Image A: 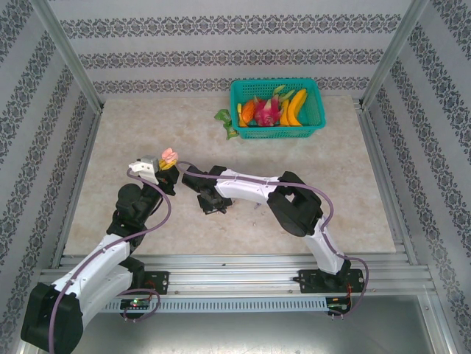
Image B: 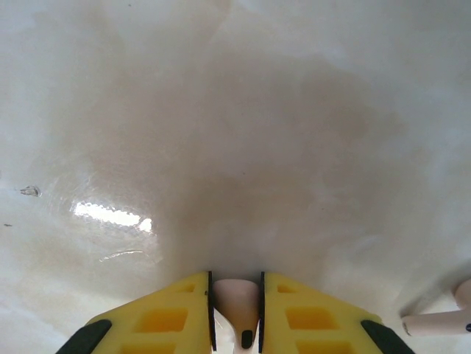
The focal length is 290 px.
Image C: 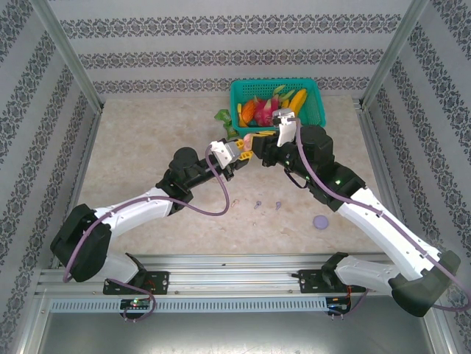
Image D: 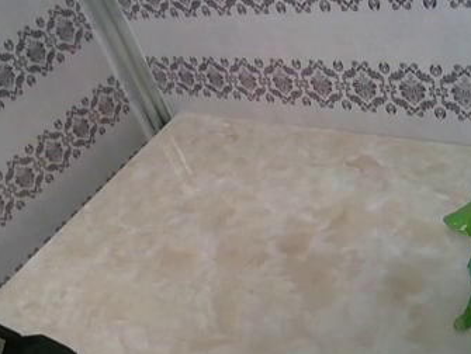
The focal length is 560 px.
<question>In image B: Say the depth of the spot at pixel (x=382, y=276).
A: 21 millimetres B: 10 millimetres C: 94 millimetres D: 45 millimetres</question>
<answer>C</answer>
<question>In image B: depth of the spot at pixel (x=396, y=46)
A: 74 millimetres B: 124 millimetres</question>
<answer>A</answer>
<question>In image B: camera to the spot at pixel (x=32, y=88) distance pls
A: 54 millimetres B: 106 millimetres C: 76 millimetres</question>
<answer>C</answer>
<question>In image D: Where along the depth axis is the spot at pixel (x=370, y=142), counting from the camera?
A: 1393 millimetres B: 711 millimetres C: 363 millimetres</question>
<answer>B</answer>
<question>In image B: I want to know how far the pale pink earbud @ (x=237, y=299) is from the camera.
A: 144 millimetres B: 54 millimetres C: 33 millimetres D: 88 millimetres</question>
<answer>D</answer>
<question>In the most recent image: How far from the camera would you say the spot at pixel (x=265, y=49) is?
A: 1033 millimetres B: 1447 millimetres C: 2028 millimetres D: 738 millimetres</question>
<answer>D</answer>
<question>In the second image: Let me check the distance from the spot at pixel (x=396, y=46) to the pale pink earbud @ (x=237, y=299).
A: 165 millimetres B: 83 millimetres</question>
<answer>B</answer>
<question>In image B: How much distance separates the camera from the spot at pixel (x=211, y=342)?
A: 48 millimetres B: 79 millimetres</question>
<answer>B</answer>
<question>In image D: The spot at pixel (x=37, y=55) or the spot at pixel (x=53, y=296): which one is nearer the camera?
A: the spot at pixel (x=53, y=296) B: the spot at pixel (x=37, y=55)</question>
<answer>A</answer>
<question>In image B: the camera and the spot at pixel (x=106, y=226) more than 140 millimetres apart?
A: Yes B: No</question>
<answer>B</answer>
